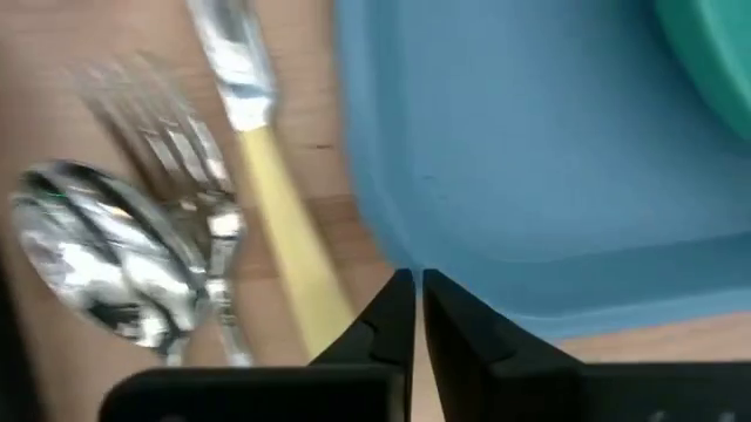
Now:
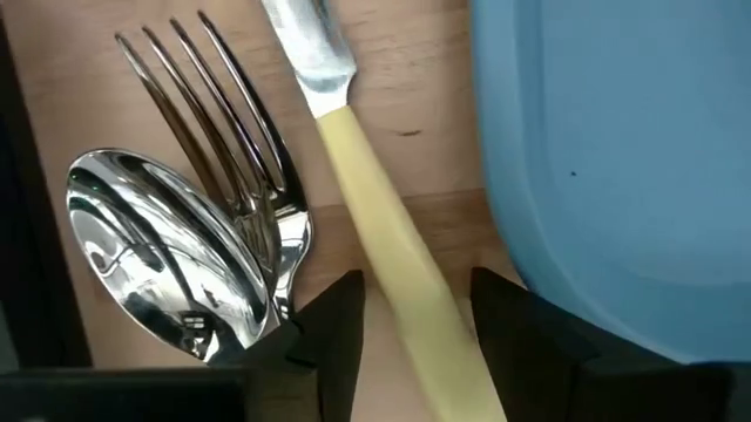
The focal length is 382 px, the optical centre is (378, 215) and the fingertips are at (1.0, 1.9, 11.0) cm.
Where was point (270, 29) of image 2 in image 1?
[205, 61]
